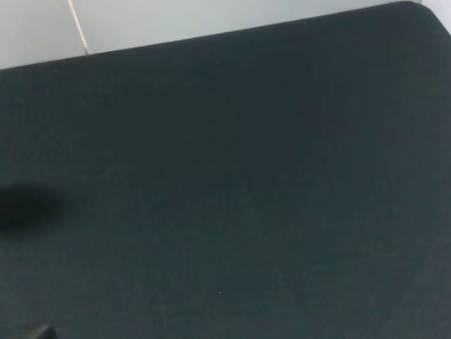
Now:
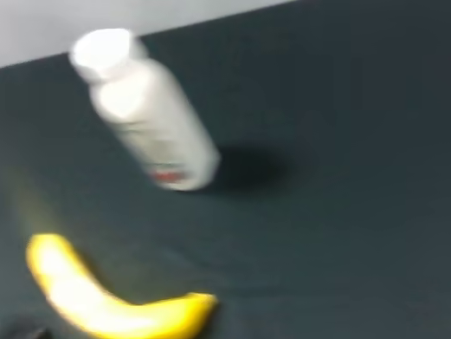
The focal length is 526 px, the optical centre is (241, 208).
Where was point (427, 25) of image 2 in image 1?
[191, 80]
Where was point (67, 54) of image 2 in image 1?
out of view
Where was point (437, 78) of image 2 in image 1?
[200, 123]
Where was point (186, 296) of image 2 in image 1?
out of view
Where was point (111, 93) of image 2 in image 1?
out of view
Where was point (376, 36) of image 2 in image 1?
[148, 88]
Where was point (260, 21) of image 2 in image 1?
[37, 70]
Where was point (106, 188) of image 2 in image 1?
out of view
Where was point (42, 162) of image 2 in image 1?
out of view
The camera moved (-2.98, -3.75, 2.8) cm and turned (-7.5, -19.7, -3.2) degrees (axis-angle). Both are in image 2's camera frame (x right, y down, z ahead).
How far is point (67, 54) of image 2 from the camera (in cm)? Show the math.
Same point in image 1: out of view, so can't triangulate
Estimated depth ≈ 68.5 cm
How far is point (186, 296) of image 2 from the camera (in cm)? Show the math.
Same point in image 1: out of view, so can't triangulate
Estimated depth ≈ 44.0 cm
